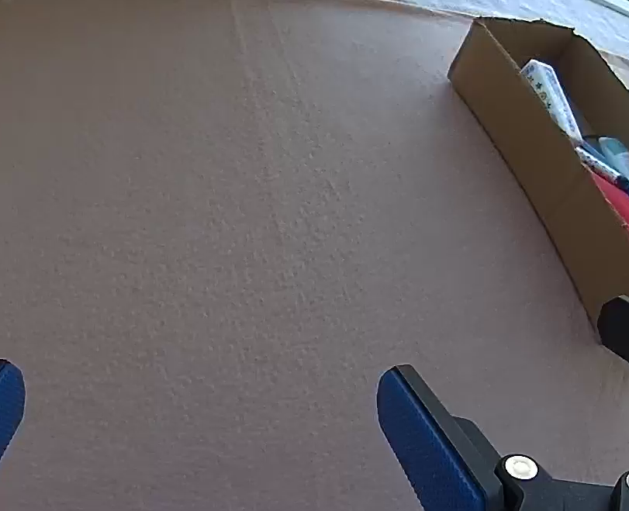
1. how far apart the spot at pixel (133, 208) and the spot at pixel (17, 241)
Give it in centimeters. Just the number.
7
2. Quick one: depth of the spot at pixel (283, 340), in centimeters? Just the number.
24
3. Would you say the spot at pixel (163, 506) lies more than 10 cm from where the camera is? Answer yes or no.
yes
